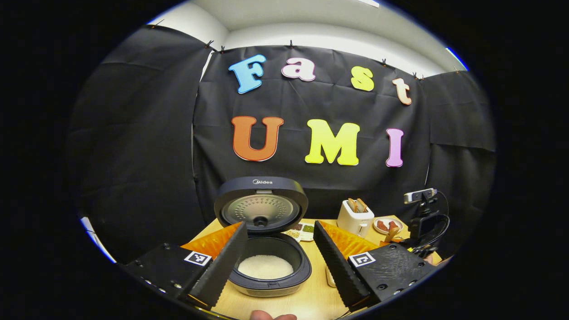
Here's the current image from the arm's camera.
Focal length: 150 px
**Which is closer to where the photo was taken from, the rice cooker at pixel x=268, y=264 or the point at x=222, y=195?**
The point at x=222, y=195

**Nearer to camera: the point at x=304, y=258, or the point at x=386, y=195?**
The point at x=304, y=258

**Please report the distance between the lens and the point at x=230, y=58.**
About 28.5 inches

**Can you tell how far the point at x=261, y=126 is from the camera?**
About 31.7 inches

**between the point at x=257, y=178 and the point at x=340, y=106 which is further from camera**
The point at x=340, y=106

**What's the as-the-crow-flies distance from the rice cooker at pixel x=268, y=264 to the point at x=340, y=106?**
About 37.3 inches

